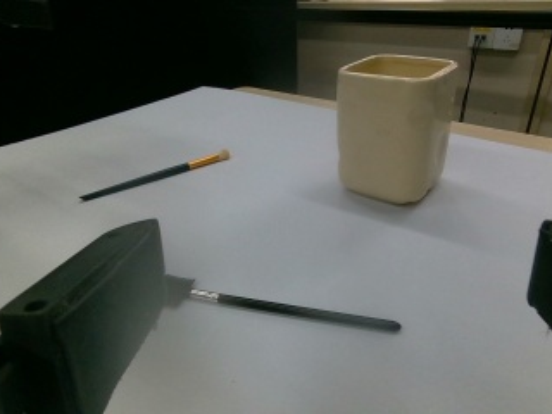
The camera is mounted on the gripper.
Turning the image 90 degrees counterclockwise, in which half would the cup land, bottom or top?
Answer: top
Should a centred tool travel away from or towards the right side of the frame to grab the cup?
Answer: towards
